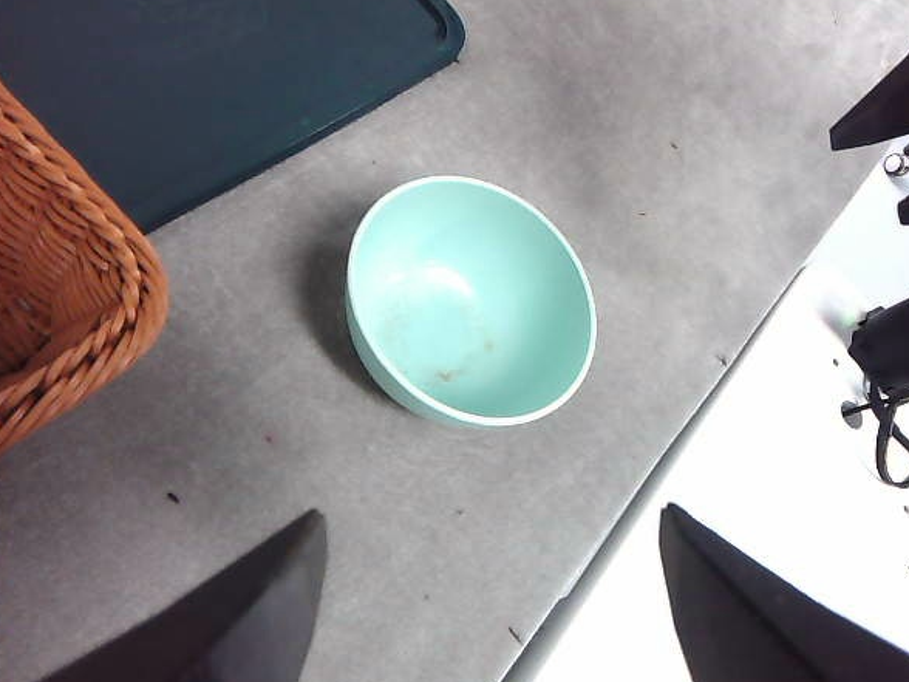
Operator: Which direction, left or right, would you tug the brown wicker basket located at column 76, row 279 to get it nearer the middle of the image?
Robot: Right
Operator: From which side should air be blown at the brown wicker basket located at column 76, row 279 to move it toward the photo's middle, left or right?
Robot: Left
